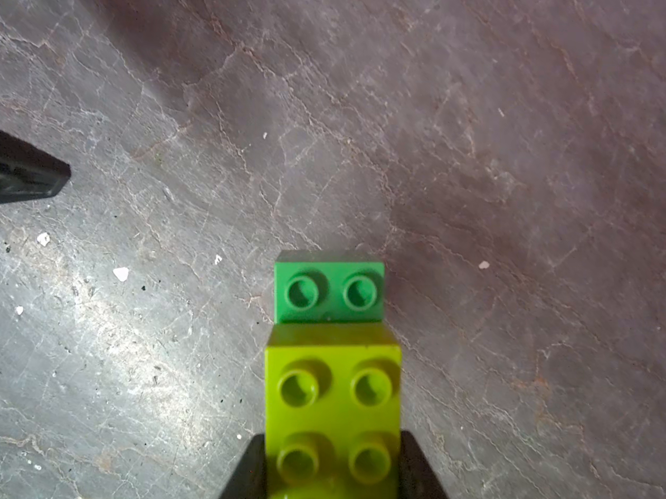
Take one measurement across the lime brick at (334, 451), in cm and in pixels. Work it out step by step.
Physical span ≈ 3.0 cm
Endpoints: (265, 451), (398, 451)
Span in the image = 398 − 265 = 133 px
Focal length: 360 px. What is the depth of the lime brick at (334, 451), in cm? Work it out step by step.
Depth = focal length × physical span ÷ span in the image = 360 × 3.0 ÷ 133 = 8.1 cm
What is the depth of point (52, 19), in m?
0.208
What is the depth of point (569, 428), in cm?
27.0
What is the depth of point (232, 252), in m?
0.231
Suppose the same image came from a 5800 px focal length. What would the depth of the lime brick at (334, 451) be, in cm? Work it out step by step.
Depth = focal length × physical span ÷ span in the image = 5800 × 3.0 ÷ 133 = 130.8 cm
